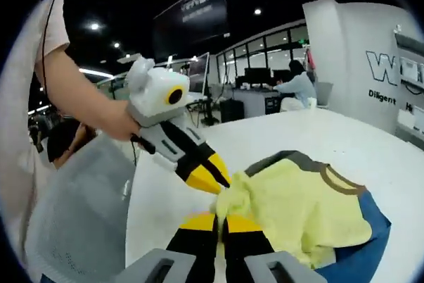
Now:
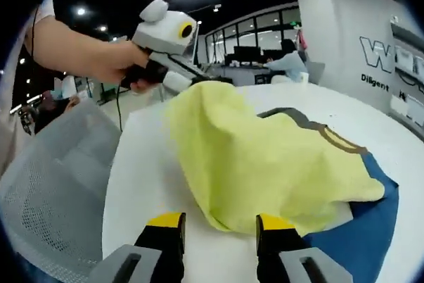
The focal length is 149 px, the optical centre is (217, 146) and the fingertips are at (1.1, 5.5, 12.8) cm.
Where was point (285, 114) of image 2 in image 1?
[288, 159]
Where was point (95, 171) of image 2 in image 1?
[110, 199]
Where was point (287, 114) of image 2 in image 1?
[290, 159]
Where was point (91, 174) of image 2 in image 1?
[106, 202]
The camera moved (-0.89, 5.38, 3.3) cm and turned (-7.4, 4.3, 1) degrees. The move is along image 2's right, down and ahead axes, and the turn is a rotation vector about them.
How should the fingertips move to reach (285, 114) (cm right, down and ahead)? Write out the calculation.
Match in image 1: (288, 159)
Lens distortion: too large to triangulate
Depth by eye ≈ 29.1 cm
Right of the camera ≈ 14.4 cm
Down from the camera ≈ -6.9 cm
From the fingertips = (right, down, depth) - fingertips = (14.4, -6.9, 29.1) - (1.1, 5.5, 12.8) = (13.3, -12.4, 16.3) cm
Is that point where the fingertips would close? no
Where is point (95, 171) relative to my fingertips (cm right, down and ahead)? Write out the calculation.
Match in image 1: (110, 199)
Lens distortion: too large to triangulate
Depth by eye ≈ 20.4 cm
Right of the camera ≈ -22.7 cm
Down from the camera ≈ 4.5 cm
From the fingertips = (right, down, depth) - fingertips = (-22.7, 4.5, 20.4) - (1.1, 5.5, 12.8) = (-23.8, -1.0, 7.6) cm
Is that point where the fingertips would close? no
